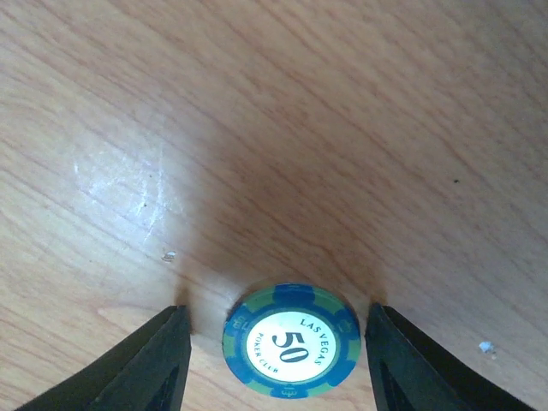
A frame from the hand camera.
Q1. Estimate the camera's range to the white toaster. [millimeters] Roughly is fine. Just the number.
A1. no white toaster in this image

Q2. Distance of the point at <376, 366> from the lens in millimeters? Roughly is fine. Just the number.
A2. 87

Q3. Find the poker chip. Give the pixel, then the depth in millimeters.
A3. <291, 342>, 90 millimeters

